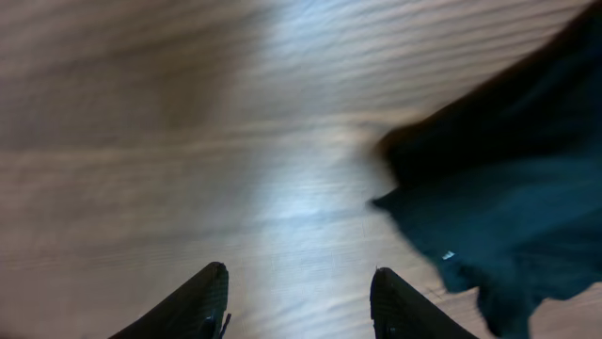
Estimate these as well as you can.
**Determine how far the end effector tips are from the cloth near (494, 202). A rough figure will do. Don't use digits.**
One hundred ninety-seven millimetres

